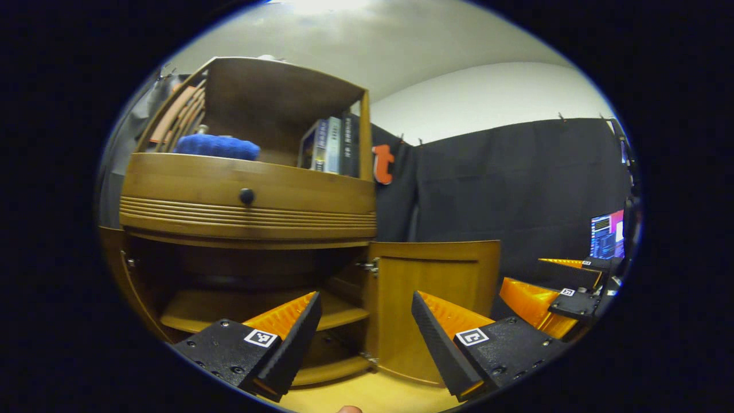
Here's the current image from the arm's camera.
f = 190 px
Next, the distance between the dark round knob located at (246,195) and the blue towel located at (217,147). (Unit: metres) Leave out the unit. -> 0.145
What depth would a depth sensor at the camera report for the dark round knob located at (246,195) in metres? Leave out the unit. -> 0.233
Find which of the blue towel located at (217,147) and the spot at (365,336) lies farther from the camera. -> spot at (365,336)
How far from the camera would you say the spot at (476,330) is in metres? Leave out the unit. -> 0.062
Of the spot at (222,183) and the spot at (504,151), which one is farther from the camera? -> spot at (504,151)
